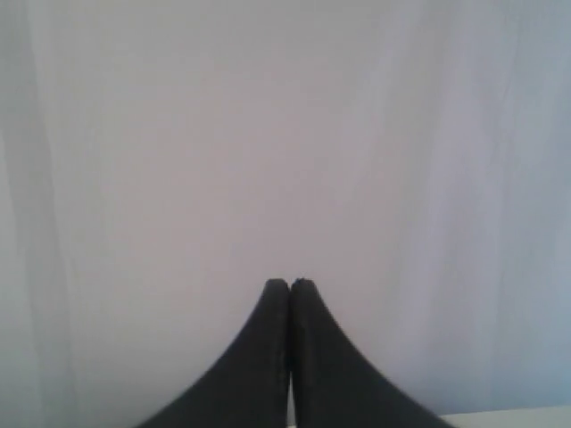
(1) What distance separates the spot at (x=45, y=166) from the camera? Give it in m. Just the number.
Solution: 0.574
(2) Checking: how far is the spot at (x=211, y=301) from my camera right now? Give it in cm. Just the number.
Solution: 66.6
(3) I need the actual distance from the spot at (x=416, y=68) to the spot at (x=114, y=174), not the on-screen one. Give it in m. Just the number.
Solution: 0.429
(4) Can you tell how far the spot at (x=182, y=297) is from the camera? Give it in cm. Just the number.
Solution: 65.7
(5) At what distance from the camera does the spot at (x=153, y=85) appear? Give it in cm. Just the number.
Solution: 56.2
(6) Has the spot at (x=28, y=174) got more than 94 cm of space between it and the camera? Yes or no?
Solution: No
